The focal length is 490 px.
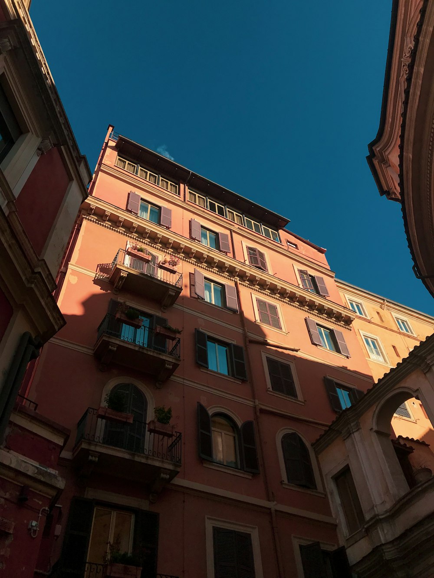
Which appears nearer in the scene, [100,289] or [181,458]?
[181,458]

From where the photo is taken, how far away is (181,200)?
2545cm

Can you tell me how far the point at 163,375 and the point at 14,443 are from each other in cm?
775

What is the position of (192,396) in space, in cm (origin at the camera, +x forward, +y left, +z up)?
(1591, 78, -348)

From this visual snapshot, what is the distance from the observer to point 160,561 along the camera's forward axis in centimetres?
1159

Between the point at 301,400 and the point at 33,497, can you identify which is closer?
the point at 33,497

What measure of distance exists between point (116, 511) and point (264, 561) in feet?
13.7

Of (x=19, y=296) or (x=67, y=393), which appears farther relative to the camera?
(x=67, y=393)

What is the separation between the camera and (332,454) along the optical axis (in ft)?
52.3

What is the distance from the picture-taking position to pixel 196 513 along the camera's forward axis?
42.7 feet

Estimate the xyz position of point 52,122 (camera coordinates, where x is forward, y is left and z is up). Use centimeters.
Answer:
(1077, 360, 365)

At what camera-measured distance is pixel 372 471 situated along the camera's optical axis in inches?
547

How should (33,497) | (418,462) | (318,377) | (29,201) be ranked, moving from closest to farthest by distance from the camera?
(33,497), (29,201), (418,462), (318,377)

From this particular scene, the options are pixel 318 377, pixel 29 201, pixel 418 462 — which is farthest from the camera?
pixel 318 377

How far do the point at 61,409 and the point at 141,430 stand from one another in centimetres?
226

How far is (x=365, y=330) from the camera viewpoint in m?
28.1

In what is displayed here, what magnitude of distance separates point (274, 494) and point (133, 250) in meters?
10.4

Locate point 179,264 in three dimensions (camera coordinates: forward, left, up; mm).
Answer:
(21297, 1606, 1071)

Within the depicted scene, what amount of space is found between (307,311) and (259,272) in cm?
315

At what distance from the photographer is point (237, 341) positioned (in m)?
19.4

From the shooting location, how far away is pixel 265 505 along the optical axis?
46.7ft

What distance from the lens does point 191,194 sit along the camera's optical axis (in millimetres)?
27172

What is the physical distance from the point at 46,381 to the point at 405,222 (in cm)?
1102
